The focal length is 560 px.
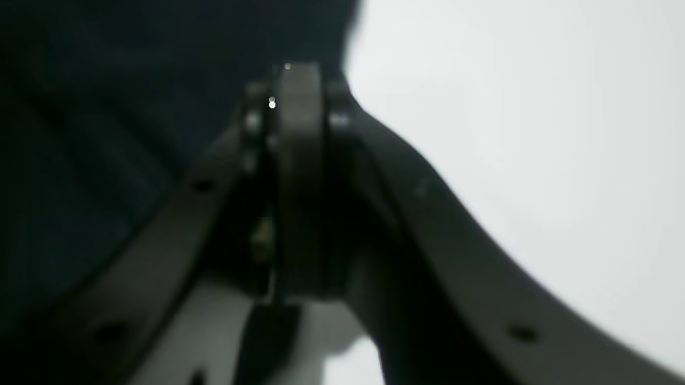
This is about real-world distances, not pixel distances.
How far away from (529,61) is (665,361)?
0.18 m

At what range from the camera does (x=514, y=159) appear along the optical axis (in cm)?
28.5

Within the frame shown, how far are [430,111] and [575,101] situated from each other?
78mm

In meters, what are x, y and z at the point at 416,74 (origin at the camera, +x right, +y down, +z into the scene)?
(0.035, -0.056, 0.264)

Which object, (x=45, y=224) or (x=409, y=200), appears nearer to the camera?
(x=409, y=200)

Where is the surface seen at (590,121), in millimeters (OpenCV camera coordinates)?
(126, -37, 292)

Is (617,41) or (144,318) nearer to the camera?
(144,318)

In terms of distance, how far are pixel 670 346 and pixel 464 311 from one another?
320mm

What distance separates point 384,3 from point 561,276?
0.17m

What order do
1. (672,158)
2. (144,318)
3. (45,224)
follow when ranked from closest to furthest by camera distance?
1. (144,318)
2. (45,224)
3. (672,158)

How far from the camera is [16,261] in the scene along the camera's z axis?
217 millimetres

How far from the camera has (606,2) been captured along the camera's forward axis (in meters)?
0.28

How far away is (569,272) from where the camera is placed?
0.998 ft

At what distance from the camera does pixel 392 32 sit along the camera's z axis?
25.7 cm

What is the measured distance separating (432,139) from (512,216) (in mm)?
59

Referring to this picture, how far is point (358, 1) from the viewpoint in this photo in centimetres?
24.1

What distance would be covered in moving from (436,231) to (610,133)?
10.08 inches

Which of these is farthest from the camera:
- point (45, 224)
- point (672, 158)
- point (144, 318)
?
point (672, 158)

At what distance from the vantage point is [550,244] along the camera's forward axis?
0.981 ft

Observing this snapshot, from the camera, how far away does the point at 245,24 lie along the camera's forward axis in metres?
0.22

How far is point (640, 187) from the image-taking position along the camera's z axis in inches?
12.08

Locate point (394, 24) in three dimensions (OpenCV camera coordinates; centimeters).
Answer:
(2.4, -7.9, 25.6)
